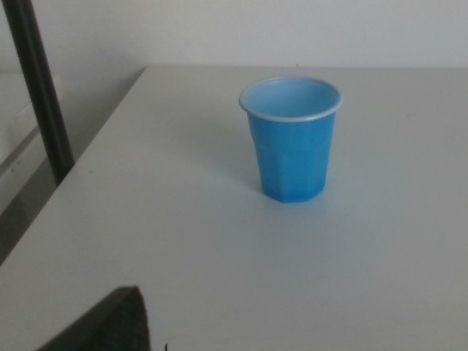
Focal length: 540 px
Operator: Please say distance from gripper finger tip until the dark upright pole at (31, 73).
A) 0.244 m B) 0.375 m
Robot: B
